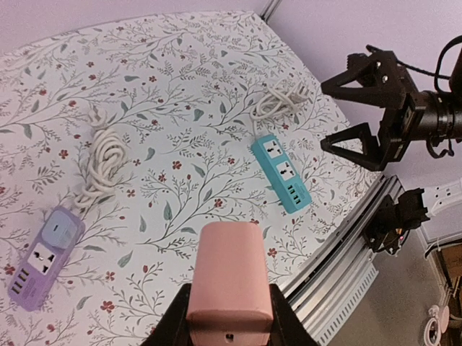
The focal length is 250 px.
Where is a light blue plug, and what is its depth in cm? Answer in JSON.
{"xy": [286, 182], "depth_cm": 45.3}
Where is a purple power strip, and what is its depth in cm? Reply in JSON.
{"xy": [48, 252], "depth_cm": 25.7}
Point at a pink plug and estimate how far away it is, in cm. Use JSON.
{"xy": [229, 310], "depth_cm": 6.5}
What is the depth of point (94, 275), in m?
0.295
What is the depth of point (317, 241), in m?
0.464
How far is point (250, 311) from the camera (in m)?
0.066
